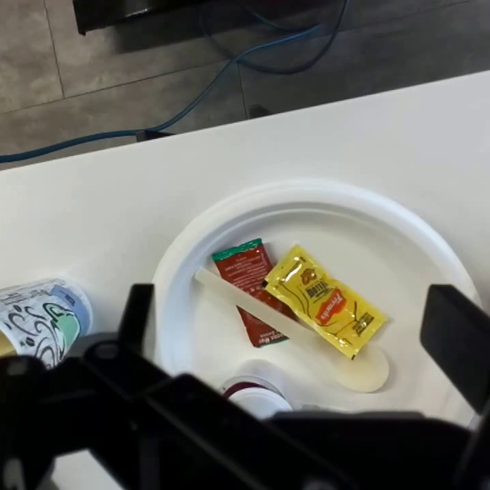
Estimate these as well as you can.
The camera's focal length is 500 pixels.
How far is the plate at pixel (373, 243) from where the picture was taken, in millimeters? 326
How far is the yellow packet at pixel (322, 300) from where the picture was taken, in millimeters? 335
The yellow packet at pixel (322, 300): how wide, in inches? 1.4
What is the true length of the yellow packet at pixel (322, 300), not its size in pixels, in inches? 3.1
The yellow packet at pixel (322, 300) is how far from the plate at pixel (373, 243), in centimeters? 5.0
